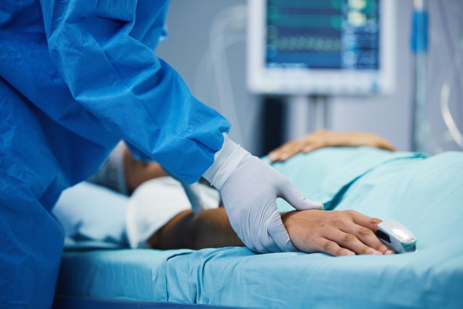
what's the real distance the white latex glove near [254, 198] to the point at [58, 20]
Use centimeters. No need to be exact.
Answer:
35 cm
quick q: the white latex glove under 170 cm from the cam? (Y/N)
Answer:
Y
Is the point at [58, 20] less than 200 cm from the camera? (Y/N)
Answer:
Y
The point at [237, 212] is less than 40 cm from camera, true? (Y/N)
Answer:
N
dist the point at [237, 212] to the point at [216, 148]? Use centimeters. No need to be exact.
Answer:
9 cm
